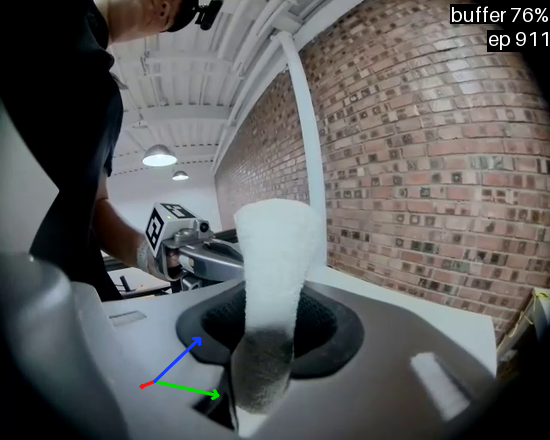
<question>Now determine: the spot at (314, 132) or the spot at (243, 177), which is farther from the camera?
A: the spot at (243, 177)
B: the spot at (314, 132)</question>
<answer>A</answer>
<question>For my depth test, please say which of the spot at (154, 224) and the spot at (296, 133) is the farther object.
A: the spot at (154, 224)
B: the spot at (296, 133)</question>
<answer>B</answer>
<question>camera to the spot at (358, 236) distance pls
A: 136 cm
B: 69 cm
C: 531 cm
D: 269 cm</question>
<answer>B</answer>
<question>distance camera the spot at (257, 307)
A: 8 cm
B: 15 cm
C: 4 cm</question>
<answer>A</answer>
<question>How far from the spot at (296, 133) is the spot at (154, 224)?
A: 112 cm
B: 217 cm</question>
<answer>A</answer>
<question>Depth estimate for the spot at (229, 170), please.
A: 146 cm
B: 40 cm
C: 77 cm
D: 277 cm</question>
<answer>D</answer>
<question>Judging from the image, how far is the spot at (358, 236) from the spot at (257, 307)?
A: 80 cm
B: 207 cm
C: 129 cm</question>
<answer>A</answer>
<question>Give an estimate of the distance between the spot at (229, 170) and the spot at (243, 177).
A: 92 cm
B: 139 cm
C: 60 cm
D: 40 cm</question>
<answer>A</answer>
